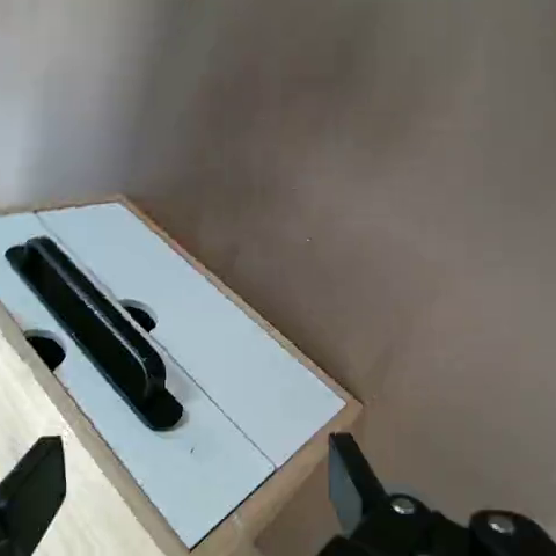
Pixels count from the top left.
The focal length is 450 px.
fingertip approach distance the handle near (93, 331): 16.1 cm
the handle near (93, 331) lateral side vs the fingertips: left
